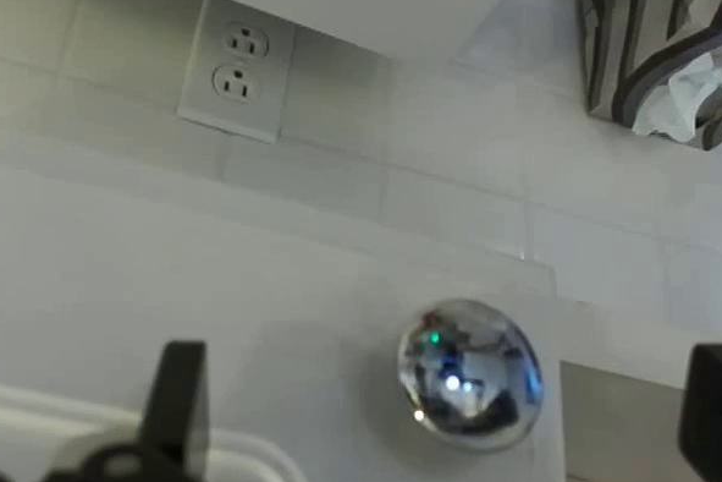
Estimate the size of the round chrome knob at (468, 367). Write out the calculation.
Real size ~ 3.2 cm
Opposite edges: (442, 302), (500, 448)
Apparent size = sqrt((500 - 442)**2 + (448 - 302)**2) = 157 px
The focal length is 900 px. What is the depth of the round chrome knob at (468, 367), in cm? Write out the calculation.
Distance from the camera = focal length * real size / apparent size = 900 * 3.2 / 157 = 18.3 cm
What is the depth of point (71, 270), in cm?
18.3
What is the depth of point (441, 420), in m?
0.179
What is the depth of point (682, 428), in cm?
16.4
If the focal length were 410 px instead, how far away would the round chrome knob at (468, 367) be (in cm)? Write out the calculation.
Distance from the camera = focal length * real size / apparent size = 410 * 3.2 / 157 = 8.4 cm
